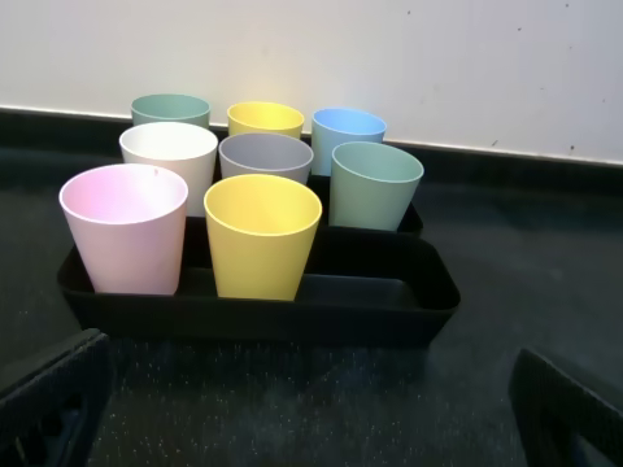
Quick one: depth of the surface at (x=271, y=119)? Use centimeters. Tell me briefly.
The distance between the lens and the surface at (x=271, y=119) is 44.7 centimeters.
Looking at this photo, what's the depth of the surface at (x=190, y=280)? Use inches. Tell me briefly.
The surface at (x=190, y=280) lies at roughly 12.9 inches from the camera.
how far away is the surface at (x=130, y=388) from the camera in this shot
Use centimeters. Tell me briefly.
The depth of the surface at (x=130, y=388) is 24.5 centimeters.
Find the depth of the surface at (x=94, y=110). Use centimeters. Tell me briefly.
From where the picture was taken, the surface at (x=94, y=110) is about 46.9 centimeters away.
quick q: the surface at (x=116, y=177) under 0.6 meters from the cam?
yes
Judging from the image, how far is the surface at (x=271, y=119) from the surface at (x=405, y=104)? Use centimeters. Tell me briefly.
The Euclidean distance from the surface at (x=271, y=119) to the surface at (x=405, y=104) measures 16.9 centimeters.
